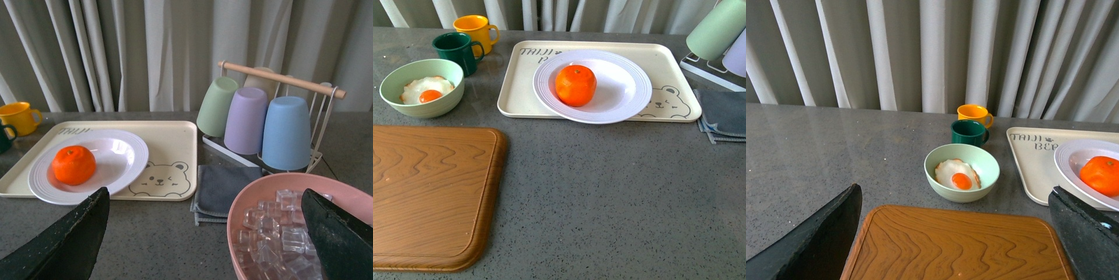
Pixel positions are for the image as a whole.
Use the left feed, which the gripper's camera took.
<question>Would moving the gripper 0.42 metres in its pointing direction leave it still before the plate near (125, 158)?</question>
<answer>No.</answer>
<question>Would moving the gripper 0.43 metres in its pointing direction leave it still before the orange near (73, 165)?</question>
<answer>No.</answer>
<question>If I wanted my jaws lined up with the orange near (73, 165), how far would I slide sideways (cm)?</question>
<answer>left 20.4</answer>
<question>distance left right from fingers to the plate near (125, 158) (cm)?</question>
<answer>left 13.5</answer>
